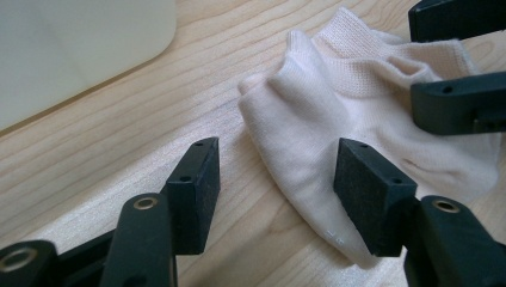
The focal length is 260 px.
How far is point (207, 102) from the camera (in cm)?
12.6
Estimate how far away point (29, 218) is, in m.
0.09
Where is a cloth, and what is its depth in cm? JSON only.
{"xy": [334, 95], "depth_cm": 9.5}
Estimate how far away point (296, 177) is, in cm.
9.1
